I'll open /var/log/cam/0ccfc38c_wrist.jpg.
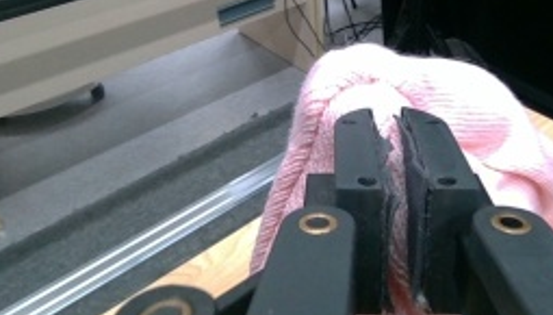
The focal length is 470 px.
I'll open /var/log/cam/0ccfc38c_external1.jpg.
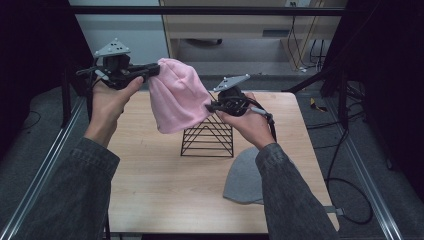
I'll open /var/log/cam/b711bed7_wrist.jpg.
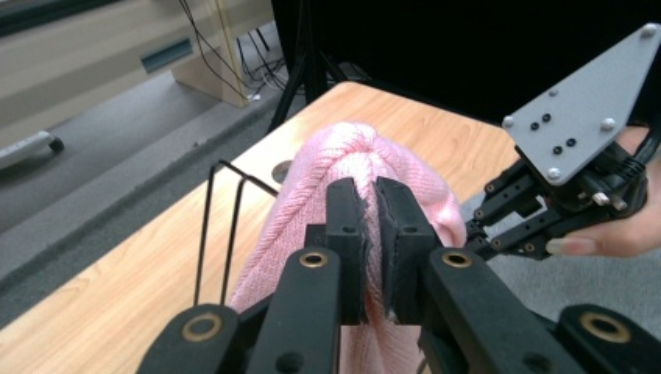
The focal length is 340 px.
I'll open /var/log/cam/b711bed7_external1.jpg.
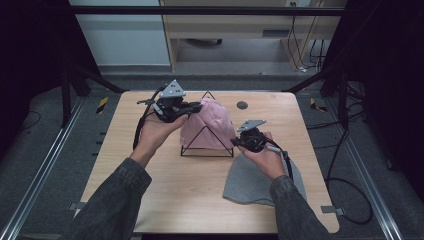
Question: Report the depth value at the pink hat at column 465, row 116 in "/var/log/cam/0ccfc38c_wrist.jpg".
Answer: 0.4 ft

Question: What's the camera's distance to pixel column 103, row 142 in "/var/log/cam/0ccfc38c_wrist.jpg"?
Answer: 5.5 ft

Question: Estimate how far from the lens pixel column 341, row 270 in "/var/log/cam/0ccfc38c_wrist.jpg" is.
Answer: 0.2 ft

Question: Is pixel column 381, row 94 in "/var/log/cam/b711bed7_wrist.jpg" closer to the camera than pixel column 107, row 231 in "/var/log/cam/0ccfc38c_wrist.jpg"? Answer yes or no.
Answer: yes

